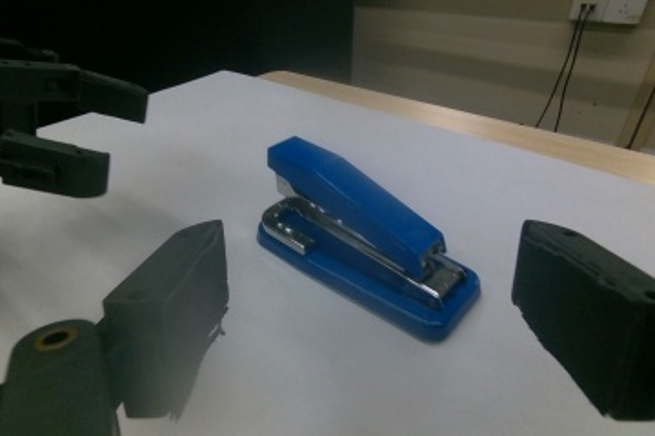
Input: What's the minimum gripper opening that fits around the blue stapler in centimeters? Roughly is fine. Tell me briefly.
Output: The blue stapler: about 6 cm.
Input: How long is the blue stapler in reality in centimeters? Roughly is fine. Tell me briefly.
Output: I'd say 13 cm.
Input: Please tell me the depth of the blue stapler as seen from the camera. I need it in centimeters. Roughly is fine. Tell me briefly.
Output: Its depth is about 22 cm.
